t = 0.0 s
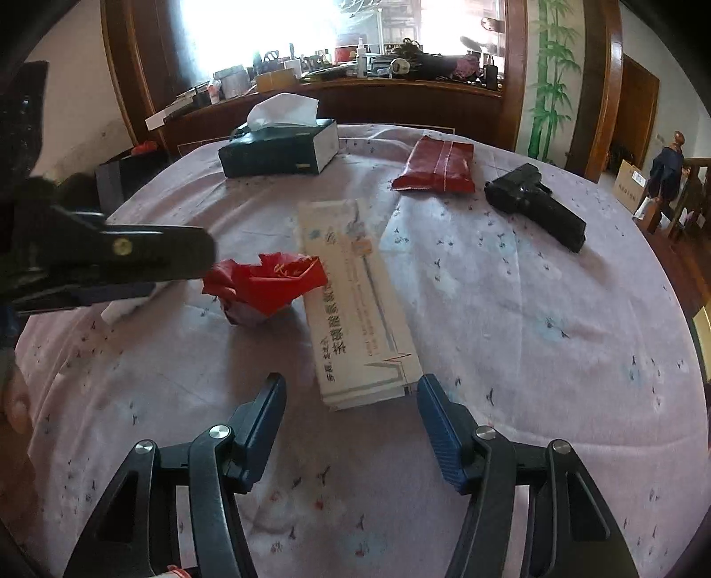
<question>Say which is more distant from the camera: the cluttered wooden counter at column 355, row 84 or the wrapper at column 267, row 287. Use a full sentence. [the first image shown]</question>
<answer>Ranking the cluttered wooden counter at column 355, row 84 and the wrapper at column 267, row 287 by depth, the farther comes out as the cluttered wooden counter.</answer>
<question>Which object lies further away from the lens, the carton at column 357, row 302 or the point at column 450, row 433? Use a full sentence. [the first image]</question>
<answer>Seen from the camera, of the carton at column 357, row 302 and the point at column 450, row 433 the further one is the carton at column 357, row 302.</answer>
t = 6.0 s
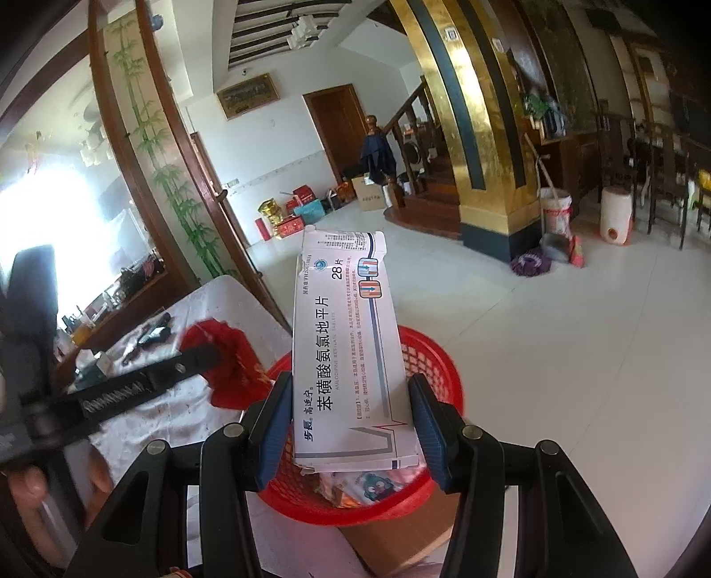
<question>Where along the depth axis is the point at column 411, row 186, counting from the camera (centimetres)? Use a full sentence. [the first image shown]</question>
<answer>The point at column 411, row 186 appears at a camera distance of 25.1 cm.</answer>
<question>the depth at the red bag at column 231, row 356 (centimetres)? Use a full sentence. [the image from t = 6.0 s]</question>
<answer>By my estimate, the red bag at column 231, row 356 is 18.0 cm from the camera.</answer>
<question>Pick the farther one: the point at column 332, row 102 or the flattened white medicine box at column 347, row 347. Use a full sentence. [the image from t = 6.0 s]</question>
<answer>Of the point at column 332, row 102 and the flattened white medicine box at column 347, row 347, the one sitting further away is the point at column 332, row 102.</answer>
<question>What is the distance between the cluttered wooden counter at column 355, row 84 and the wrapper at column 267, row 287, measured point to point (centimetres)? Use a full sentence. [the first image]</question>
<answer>The vector from the cluttered wooden counter at column 355, row 84 to the wrapper at column 267, row 287 has a length of 56.8 cm.</answer>
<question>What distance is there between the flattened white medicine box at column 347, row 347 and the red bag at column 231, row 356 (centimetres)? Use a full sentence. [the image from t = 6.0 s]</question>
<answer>As the crow flies, the flattened white medicine box at column 347, row 347 to the red bag at column 231, row 356 is 9.8 cm.</answer>
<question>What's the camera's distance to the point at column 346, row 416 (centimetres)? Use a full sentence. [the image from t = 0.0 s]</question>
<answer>The depth at the point at column 346, row 416 is 12.7 cm.</answer>
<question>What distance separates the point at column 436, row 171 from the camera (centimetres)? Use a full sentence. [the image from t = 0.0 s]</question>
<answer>The range from the camera to the point at column 436, row 171 is 24.9 cm.</answer>
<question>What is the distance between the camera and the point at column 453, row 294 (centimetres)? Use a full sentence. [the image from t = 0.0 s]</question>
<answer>The distance from the camera to the point at column 453, row 294 is 16.8 cm.</answer>
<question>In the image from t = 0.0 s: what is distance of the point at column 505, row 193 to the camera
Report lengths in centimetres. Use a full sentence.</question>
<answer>From where the picture was taken, the point at column 505, row 193 is about 21.3 cm away.</answer>
